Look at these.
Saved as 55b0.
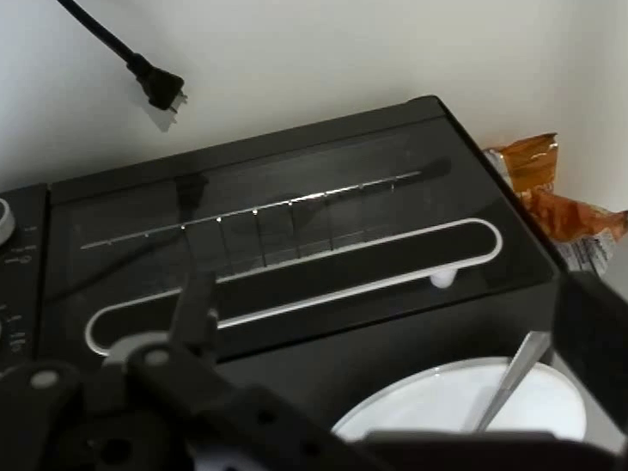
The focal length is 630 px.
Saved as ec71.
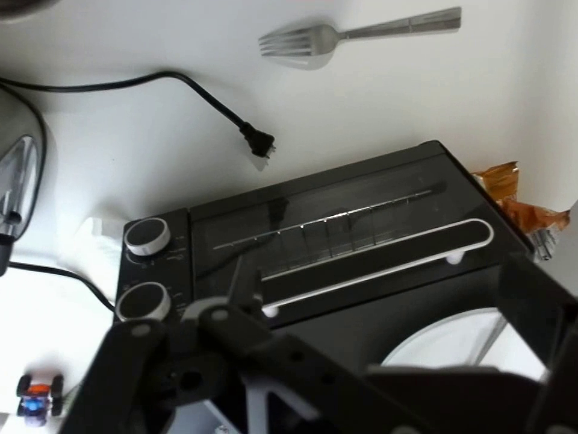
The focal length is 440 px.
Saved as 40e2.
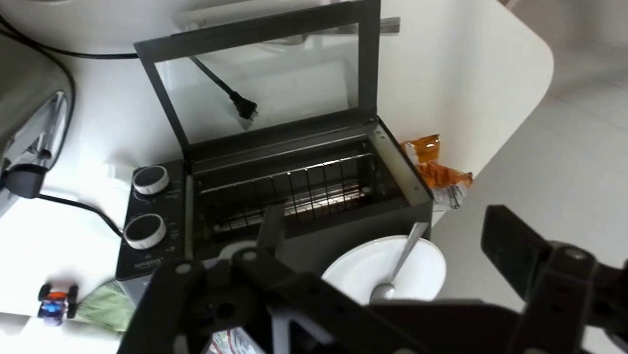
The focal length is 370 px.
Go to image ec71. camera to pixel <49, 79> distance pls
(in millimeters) 420 millimetres
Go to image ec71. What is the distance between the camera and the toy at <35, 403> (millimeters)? 576 millimetres
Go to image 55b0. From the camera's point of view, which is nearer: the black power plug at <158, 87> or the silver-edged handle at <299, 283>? the silver-edged handle
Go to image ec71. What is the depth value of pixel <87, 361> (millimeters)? 612 millimetres
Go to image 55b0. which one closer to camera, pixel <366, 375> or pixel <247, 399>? pixel <247, 399>
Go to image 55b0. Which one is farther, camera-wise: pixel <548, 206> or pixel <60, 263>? pixel <548, 206>
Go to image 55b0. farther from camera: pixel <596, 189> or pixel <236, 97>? pixel <596, 189>
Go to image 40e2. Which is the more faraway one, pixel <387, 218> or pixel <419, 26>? pixel <419, 26>
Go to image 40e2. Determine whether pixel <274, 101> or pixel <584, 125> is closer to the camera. pixel <274, 101>
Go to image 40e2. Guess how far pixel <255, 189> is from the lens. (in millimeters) 508 millimetres
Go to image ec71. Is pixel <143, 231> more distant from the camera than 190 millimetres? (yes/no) yes
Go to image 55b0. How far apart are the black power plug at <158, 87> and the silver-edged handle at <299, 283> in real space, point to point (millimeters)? 197 millimetres
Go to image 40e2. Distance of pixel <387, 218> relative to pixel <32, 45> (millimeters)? 447 millimetres
